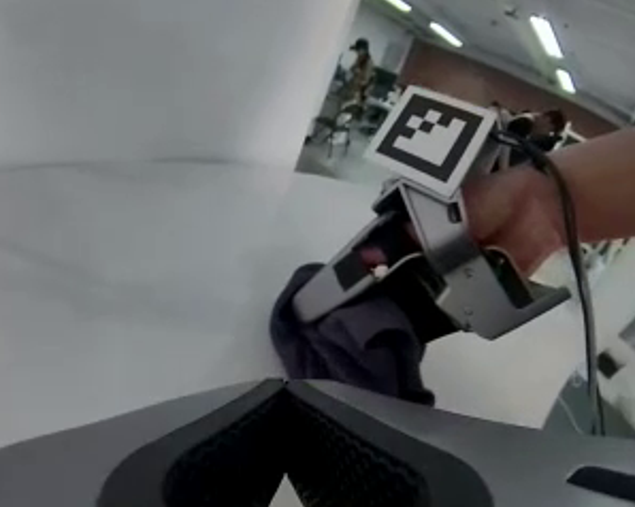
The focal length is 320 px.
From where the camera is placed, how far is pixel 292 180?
535 mm

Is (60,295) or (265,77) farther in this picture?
(265,77)

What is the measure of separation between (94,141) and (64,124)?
44 millimetres

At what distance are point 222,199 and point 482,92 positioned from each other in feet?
17.601

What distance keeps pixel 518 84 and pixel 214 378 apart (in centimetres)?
579.5

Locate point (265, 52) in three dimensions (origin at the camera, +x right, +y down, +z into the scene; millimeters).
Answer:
(-71, -293, 412)

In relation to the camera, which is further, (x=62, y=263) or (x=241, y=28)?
(x=241, y=28)

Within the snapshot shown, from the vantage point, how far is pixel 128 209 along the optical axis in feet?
1.026

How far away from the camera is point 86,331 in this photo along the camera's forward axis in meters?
0.199

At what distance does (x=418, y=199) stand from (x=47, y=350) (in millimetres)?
265

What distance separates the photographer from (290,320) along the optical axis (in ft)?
0.804

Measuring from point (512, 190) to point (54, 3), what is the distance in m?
0.447

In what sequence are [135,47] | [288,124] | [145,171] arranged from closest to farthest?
[135,47]
[145,171]
[288,124]

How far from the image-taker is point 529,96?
14.132 feet

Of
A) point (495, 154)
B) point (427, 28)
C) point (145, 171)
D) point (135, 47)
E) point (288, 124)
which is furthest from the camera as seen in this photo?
point (427, 28)

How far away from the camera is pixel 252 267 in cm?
32.7

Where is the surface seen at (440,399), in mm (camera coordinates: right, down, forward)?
(114, 135, 284)

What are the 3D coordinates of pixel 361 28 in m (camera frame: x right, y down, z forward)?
(0.713, -3.251, 4.083)

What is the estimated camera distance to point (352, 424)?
80mm

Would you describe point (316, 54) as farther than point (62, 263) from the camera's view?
Yes

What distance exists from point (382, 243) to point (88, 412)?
21.7 cm

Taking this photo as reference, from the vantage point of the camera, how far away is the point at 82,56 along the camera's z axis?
0.262 metres

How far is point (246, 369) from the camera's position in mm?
236
